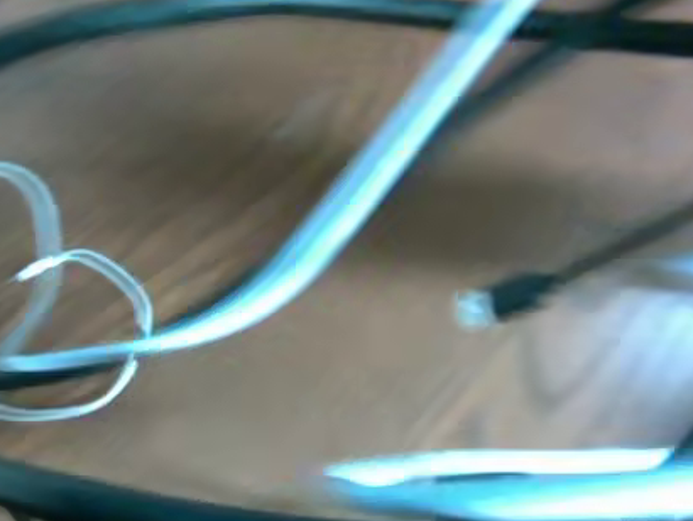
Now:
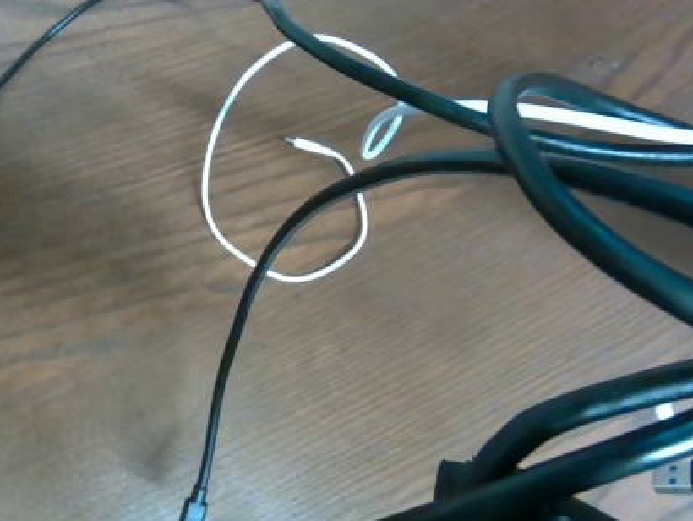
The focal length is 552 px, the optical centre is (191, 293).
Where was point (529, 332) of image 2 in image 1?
[335, 390]
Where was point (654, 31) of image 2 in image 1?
[357, 49]
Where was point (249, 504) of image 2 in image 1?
out of view
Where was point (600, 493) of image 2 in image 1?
out of view
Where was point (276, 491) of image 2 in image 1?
out of view
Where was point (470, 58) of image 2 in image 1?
[193, 129]
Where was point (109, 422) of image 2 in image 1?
out of view
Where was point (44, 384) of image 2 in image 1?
out of view
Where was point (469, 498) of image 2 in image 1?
on the gripper
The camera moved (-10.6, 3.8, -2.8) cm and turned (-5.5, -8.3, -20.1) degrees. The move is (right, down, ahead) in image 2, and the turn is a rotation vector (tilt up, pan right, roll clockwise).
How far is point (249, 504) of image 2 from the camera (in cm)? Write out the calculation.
Match in image 1: out of view, so can't triangulate
Estimated depth ≈ 30.1 cm
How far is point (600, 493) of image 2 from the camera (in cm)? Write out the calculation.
Match in image 1: out of view, so can't triangulate
Estimated depth ≈ 33.4 cm
